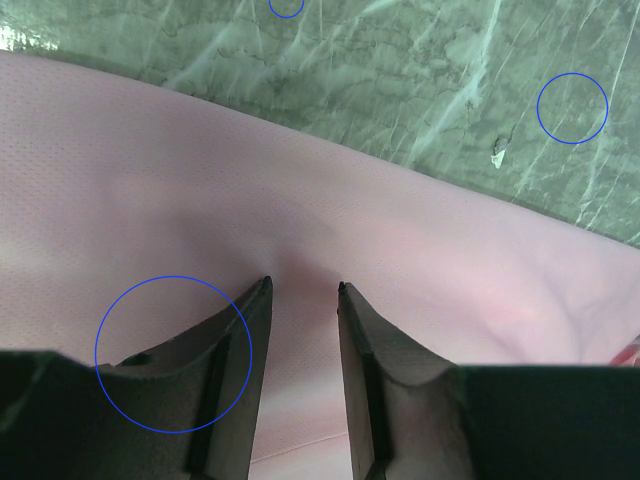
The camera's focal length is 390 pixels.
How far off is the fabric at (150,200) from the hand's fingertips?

6.2 cm

